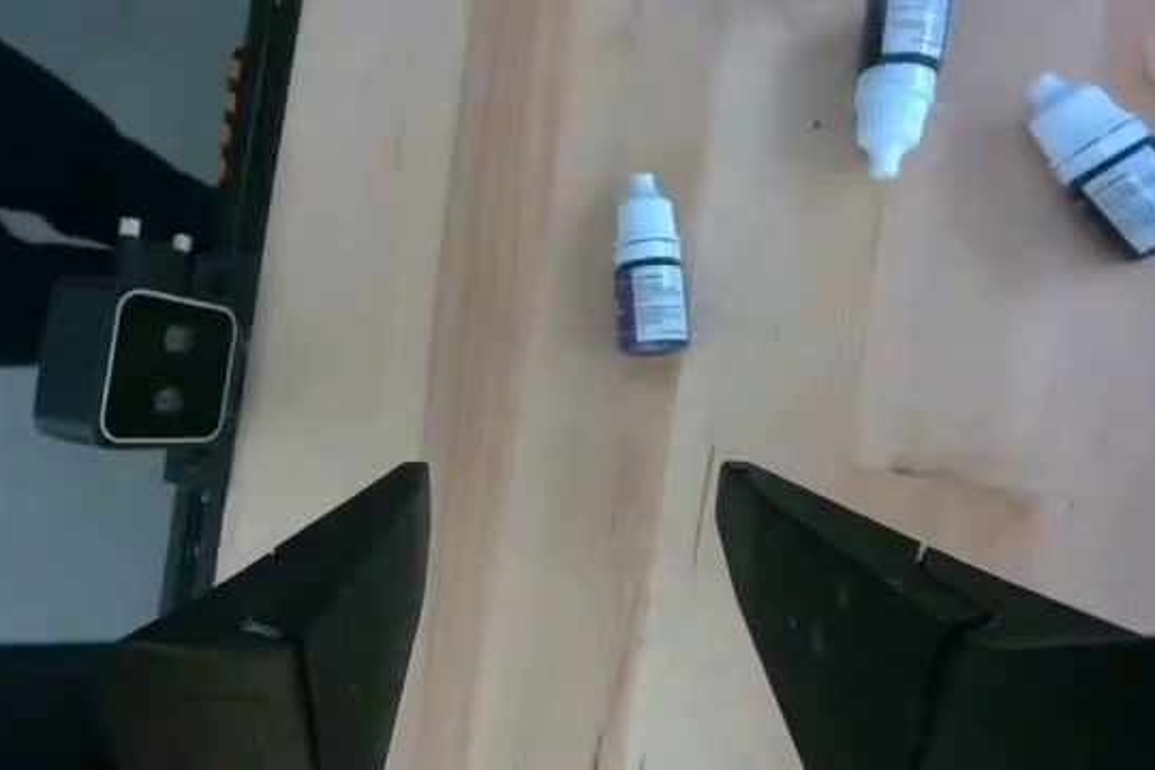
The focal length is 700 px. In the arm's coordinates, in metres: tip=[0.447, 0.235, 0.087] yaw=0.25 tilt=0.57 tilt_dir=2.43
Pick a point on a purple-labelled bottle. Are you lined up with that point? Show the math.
Purple-labelled bottle: pixel (649, 289)
Spot straight below the gripper: (671, 478)
Gap right in the picture ≈ -0.002 m
Gap up in the picture ≈ 0.048 m
Picture right, in the arm's axes = (cos(yaw), sin(yaw)) = (cos(0.25), sin(0.25)) = (0.969, 0.247)
Picture up, in the arm's axes = (-sin(yaw), cos(yaw)) = (-0.247, 0.969)
Move = gap right × picture right + gap up × picture up = -0.002 × (0.969, 0.247) + 0.048 × (-0.247, 0.969) = (-0.014, 0.046) m
Goal = tip + move = (0.447, 0.235) + (-0.014, 0.046) = (0.433, 0.281) m
Length of the move = √((-0.014)² + 0.046²) = 0.048 m
Lined up (within 0.02 m)? 0.048 ≥ 0.02, so no
